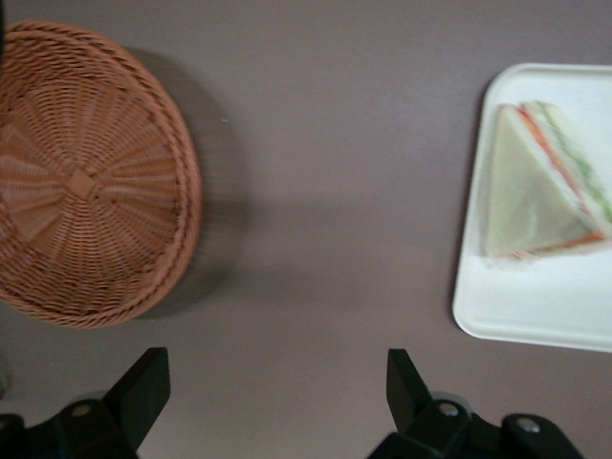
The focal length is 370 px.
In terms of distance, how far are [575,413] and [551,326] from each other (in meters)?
0.107

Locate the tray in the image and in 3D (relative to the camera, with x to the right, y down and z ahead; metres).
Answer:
[535,307], at (0.234, 0.076, 0.382)

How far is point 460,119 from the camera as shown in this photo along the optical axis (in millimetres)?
353

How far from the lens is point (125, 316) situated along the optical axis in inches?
14.81

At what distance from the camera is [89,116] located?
378 mm

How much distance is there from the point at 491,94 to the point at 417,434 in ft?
1.119

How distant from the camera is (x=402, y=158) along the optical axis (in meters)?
0.367

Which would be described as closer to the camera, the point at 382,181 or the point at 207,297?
the point at 382,181

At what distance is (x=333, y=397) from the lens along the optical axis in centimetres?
43.3

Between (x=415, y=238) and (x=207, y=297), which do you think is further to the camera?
(x=207, y=297)

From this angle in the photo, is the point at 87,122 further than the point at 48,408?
No

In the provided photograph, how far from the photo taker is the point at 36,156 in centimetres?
39.7

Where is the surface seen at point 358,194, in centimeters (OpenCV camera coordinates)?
(5.1, -4.1, 37.9)

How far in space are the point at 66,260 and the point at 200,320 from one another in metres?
0.166

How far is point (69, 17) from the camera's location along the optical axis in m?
0.375

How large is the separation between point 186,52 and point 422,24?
0.228 meters

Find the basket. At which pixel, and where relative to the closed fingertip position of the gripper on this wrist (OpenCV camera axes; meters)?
(91,177), offset (-0.220, -0.113, 0.230)

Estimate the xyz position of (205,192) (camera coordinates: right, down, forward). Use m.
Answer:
(-0.111, -0.045, 0.396)

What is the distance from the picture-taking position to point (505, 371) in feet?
1.314

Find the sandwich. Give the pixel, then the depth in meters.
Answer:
(535, 186), 0.295 meters
